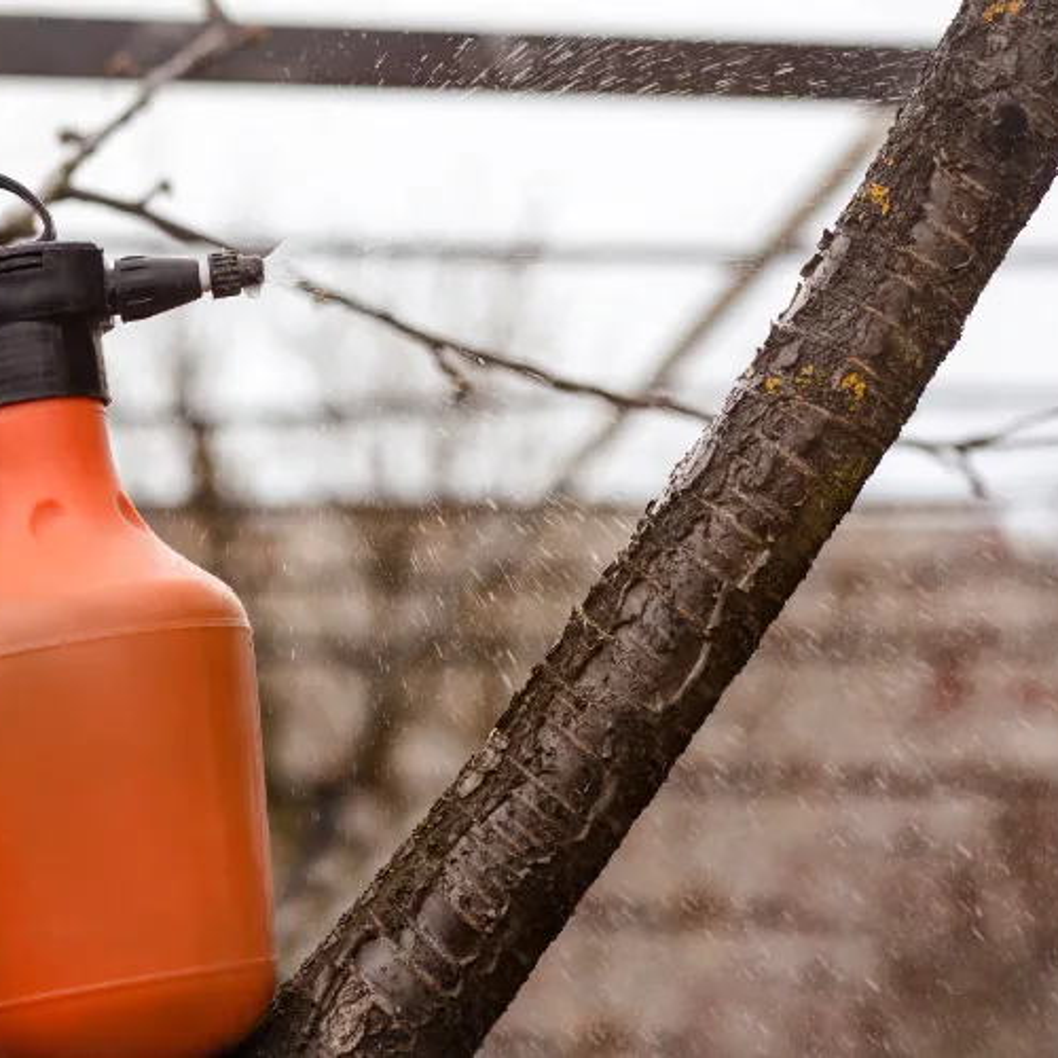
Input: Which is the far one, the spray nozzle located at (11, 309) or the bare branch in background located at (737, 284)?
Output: The bare branch in background
